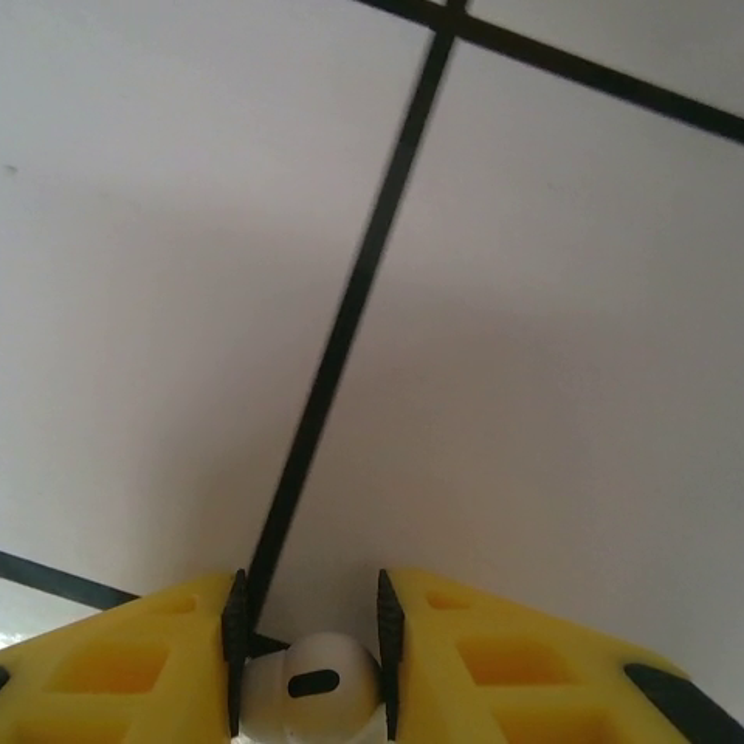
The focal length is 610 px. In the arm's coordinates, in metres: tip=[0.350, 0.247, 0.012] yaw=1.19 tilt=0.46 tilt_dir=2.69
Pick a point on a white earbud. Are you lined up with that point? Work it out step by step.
White earbud: pixel (310, 693)
Spot straight below the gripper: (311, 600)
Offset right in the picture ≈ -0.001 m
Offset up in the picture ≈ -0.010 m
Picture right, in the arm's axes = (cos(yaw), sin(yaw)) = (cos(1.19), sin(1.19)) = (0.372, 0.928)
Picture up, in the arm's axes = (-sin(yaw), cos(yaw)) = (-0.928, 0.372)
Move = offset right · picture right + offset up · picture up = -0.001 · (0.372, 0.928) + (-0.010) · (-0.928, 0.372) = (0.009, -0.005) m
Goal = tip + move = (0.350, 0.247) + (0.009, -0.005) = (0.359, 0.242) m
Length of the move = √(0.009² + (-0.005)²) = 0.010 m
Lined up (within 0.02 m)? 0.010 < 0.02, so yes
